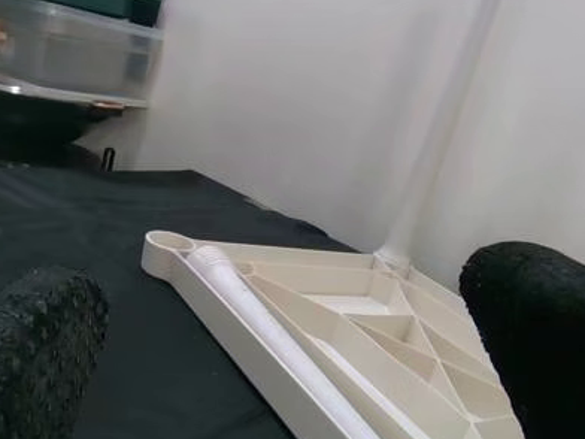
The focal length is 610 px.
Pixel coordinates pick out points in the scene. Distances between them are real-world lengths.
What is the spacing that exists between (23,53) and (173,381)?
767mm

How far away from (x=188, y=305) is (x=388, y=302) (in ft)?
0.894

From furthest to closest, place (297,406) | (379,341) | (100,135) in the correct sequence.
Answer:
1. (100,135)
2. (379,341)
3. (297,406)

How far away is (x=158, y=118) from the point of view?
120.2 centimetres

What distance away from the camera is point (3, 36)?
3.293 feet

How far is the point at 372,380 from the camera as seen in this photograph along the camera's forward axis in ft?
1.807

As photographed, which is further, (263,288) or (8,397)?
(263,288)

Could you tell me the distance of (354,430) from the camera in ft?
1.336

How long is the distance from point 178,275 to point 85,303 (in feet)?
1.781

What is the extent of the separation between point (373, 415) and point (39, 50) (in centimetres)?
83.7

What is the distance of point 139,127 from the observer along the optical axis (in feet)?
3.992

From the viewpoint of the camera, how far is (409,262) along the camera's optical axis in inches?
34.64

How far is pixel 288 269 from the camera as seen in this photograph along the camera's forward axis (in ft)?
2.346

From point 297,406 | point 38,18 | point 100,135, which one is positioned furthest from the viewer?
point 100,135

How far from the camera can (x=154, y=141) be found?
1.210 meters

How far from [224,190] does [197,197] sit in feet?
0.374

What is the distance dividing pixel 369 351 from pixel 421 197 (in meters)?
0.346

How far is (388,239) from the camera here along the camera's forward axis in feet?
2.878

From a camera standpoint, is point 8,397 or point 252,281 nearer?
point 8,397

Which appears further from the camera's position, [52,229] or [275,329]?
[52,229]

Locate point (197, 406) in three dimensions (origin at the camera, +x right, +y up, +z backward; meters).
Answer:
(-0.070, -0.136, -0.434)

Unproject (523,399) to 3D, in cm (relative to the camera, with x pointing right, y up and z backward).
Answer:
(3.3, -2.6, -8.9)

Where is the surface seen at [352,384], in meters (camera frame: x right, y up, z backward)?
(0.046, -0.128, -0.470)
